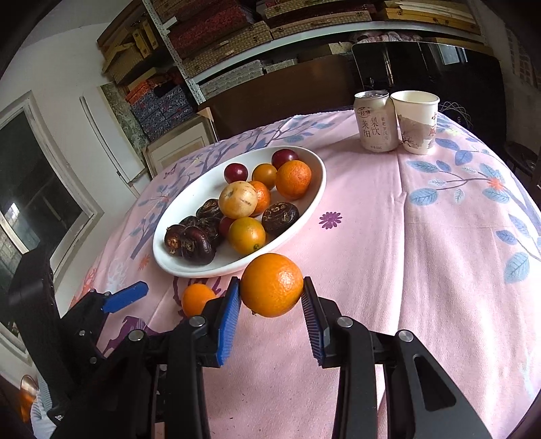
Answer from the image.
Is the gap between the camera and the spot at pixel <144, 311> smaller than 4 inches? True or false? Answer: false
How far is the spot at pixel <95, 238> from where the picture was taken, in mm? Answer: It's 976 millimetres away.
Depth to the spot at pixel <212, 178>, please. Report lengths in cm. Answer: The camera is 36.4 centimetres from the spot at pixel <212, 178>.
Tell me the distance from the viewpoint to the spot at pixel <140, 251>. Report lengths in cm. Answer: 33.8 centimetres from the camera.
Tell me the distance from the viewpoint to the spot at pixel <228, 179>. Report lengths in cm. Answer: It's roughly 32.6 centimetres from the lens.
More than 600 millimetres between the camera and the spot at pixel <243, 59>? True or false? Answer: true
